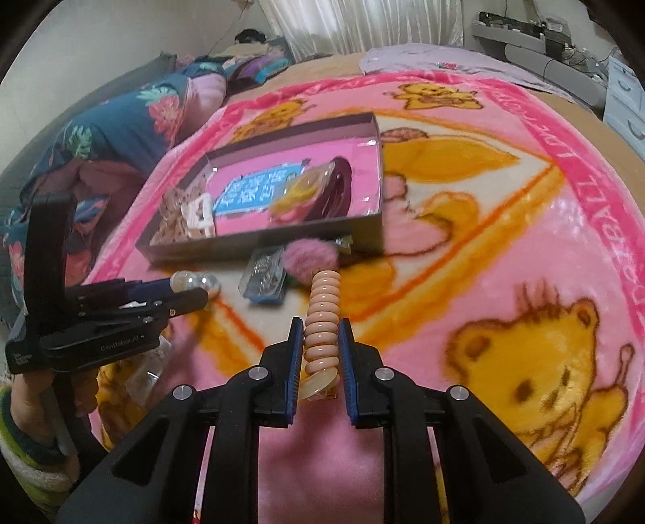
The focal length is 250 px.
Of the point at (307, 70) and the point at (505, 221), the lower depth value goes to the point at (505, 221).
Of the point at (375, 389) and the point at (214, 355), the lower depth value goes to the point at (375, 389).
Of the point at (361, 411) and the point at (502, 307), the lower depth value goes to the point at (361, 411).
